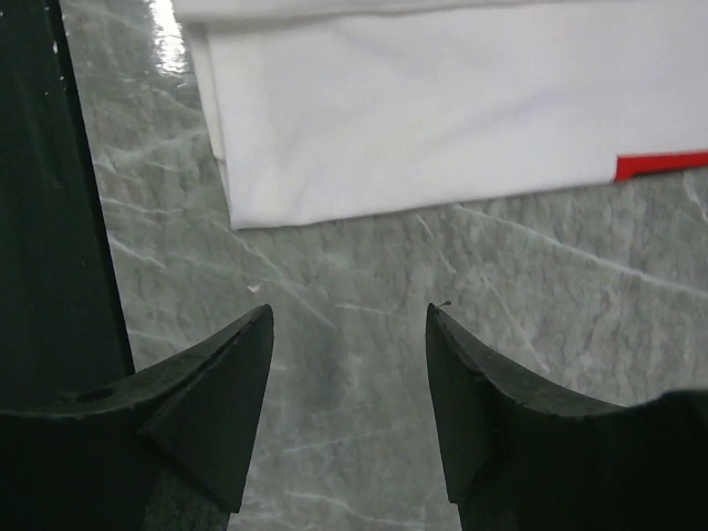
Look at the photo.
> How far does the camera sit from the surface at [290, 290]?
Roughly 25.3 cm from the viewpoint.
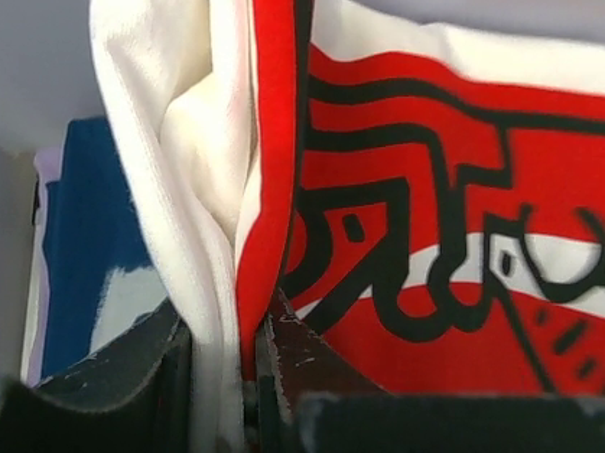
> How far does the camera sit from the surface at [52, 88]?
Roughly 26.4 cm from the viewpoint.
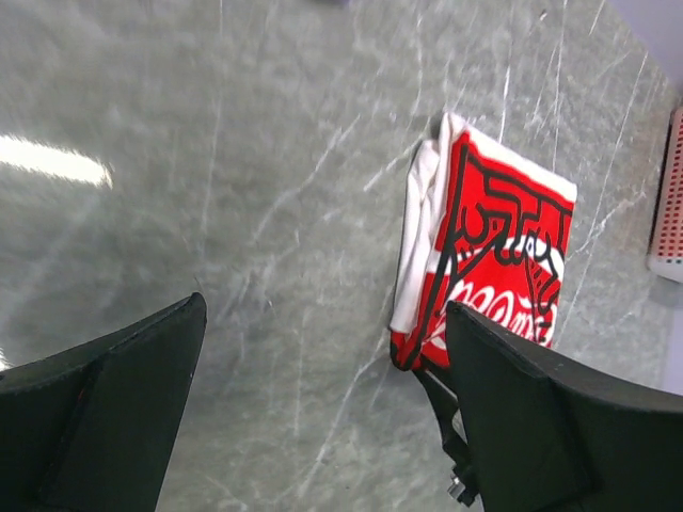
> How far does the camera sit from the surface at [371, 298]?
Roughly 34.7 cm from the viewpoint.
